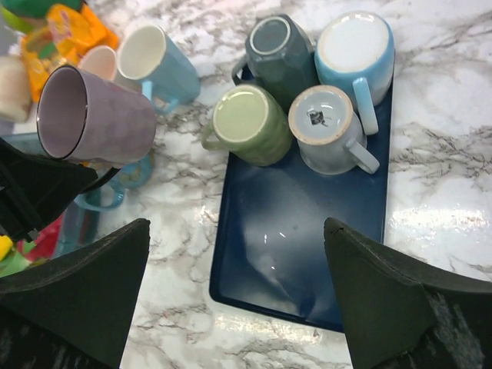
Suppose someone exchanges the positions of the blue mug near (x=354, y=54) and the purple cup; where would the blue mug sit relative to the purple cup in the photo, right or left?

Left

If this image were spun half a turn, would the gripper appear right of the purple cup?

No

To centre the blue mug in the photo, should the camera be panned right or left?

Right

